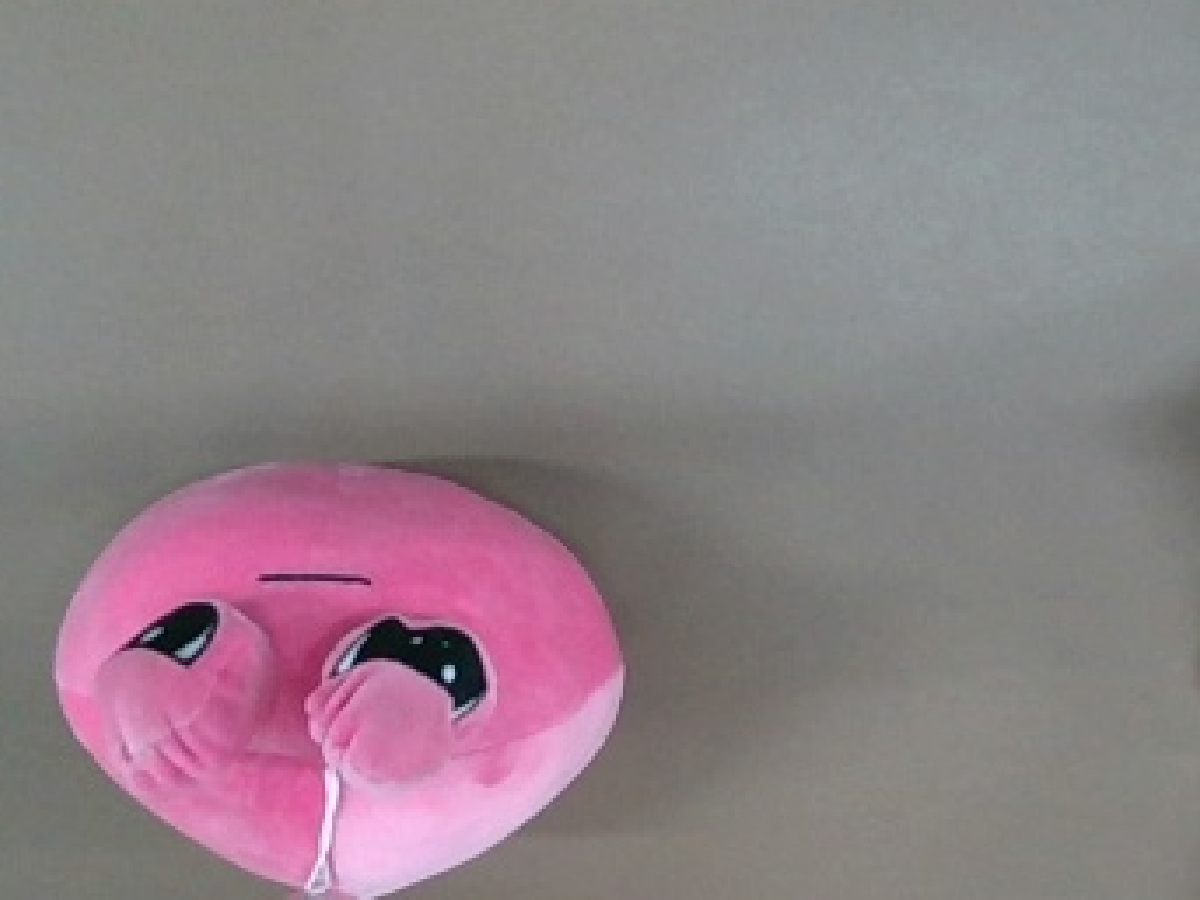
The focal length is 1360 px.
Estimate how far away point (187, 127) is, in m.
0.52
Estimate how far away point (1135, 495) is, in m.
0.54
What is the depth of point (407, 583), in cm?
41.9
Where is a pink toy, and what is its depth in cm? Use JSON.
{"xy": [348, 674], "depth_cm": 36.8}
